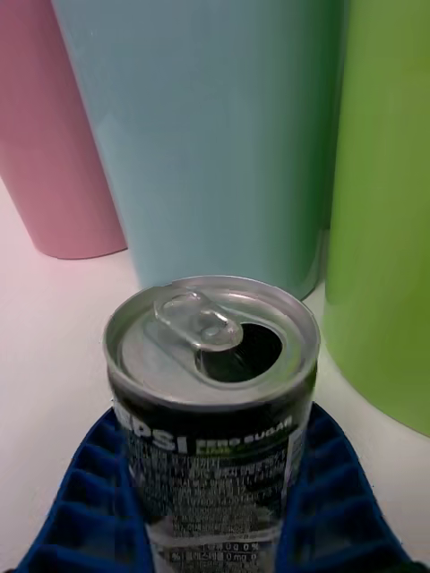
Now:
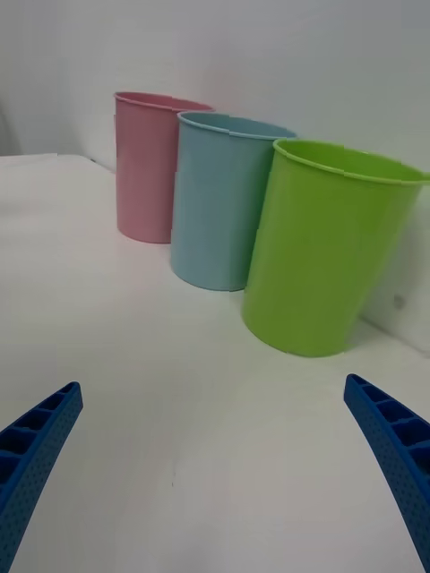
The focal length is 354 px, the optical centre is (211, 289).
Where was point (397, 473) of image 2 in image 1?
on the gripper
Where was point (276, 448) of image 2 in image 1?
out of view
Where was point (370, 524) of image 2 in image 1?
out of view
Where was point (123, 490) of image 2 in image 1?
out of view
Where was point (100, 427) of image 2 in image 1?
out of view
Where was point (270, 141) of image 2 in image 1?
out of view
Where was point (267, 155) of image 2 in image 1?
out of view
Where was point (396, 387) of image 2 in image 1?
out of view
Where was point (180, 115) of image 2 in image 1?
out of view
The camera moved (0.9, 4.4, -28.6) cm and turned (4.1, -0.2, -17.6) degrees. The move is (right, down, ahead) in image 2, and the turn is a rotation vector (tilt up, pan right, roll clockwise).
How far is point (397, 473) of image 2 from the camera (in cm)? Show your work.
Match in image 1: it moves with the camera, so can't triangulate
Depth by eye ≈ 9.6 cm
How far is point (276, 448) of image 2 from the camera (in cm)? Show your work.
Match in image 1: out of view, so can't triangulate
Depth by eye ≈ 31.9 cm
